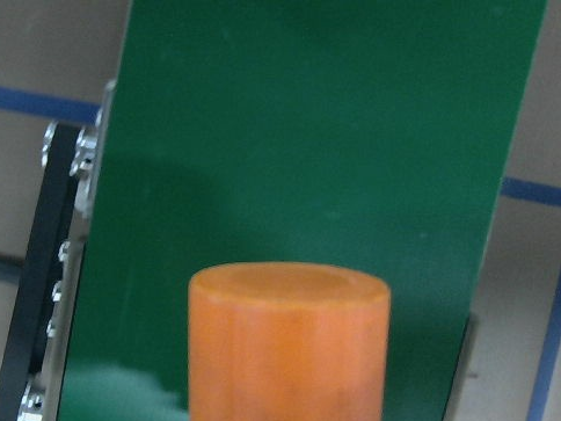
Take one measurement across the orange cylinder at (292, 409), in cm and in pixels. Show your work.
Real size: about 4.4 cm
Edge pixels: (190, 409), (380, 409)
Size in the image = 380 - 190 = 190 px
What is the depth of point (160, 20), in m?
0.18
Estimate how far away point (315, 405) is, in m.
0.11
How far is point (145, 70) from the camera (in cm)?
18.6
